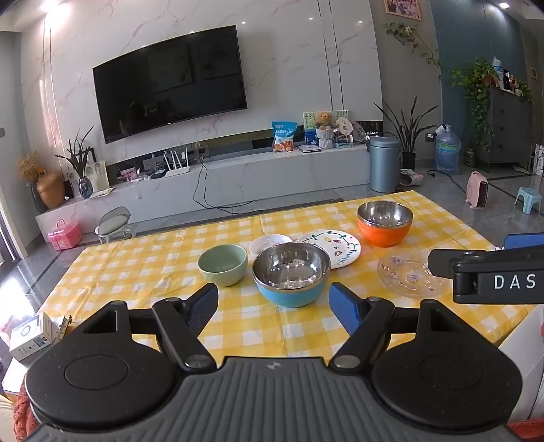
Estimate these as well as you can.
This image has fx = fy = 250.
Query: Moving the bin at (384, 163) horizontally to reach the blue steel-lined bowl at (291, 275): right or left?
Result: Left
Query: Is the blue steel-lined bowl at (291, 275) narrow enough for a 22 cm grip? Return a boolean.
Result: True
Query: Relative to the bin at (384, 163), is the painted white plate at (335, 247) closer to or farther from the camera?
Result: Closer
Query: Does the bin at (384, 163) lie farther from the camera than the blue steel-lined bowl at (291, 275), or closer to it?
Result: Farther
